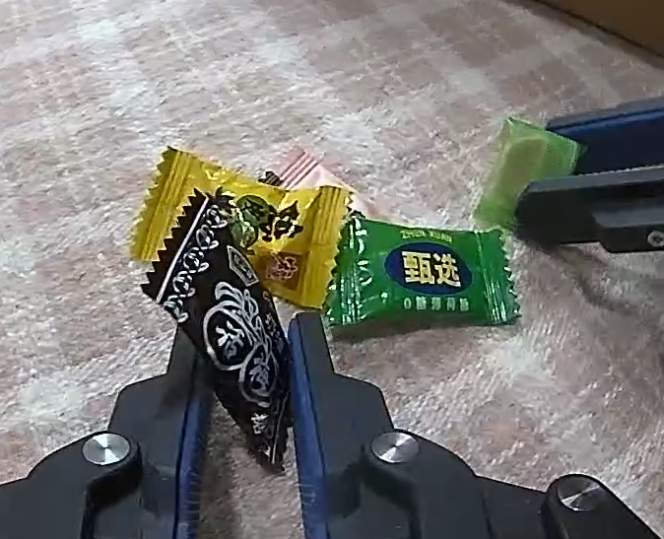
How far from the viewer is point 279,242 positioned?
5.14 inches

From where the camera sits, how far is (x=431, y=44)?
0.625ft

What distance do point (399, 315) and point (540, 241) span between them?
0.157ft

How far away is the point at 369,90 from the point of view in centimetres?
17.5

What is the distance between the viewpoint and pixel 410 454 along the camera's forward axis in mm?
81

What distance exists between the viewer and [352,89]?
17.5cm

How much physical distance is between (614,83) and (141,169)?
0.538 ft

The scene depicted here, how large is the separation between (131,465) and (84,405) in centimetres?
4.7

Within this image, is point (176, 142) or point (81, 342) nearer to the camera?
point (81, 342)

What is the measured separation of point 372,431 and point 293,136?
0.095m

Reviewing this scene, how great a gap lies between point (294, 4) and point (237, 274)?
0.418 ft

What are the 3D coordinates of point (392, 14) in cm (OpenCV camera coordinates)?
(2.3, -8.7, 19.7)

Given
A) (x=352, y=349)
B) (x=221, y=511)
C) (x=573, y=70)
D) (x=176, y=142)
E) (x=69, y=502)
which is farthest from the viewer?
(x=573, y=70)

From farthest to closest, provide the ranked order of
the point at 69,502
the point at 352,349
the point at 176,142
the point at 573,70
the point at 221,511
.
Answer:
the point at 573,70, the point at 176,142, the point at 352,349, the point at 221,511, the point at 69,502

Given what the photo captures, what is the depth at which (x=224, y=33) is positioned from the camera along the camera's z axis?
0.181 m

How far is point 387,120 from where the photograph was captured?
0.555 feet

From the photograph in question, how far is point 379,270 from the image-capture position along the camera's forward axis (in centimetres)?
13.3

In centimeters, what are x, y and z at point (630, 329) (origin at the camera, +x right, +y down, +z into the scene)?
(7.6, 1.7, 14.2)

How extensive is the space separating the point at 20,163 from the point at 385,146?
10.0 centimetres

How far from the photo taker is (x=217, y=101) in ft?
0.540

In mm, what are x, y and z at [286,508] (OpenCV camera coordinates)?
(-8, 47, 112)

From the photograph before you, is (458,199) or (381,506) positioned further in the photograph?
(458,199)

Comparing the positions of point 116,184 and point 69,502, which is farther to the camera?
point 116,184
